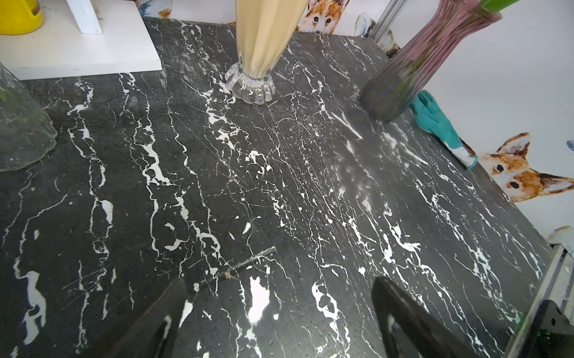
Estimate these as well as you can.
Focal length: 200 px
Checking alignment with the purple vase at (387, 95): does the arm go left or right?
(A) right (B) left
A
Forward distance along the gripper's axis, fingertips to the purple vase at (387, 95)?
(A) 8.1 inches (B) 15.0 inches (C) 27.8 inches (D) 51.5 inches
B
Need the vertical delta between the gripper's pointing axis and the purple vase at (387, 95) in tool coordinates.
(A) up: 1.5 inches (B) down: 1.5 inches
A
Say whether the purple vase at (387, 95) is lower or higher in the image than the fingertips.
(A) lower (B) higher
B
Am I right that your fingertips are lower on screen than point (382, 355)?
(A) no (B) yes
A
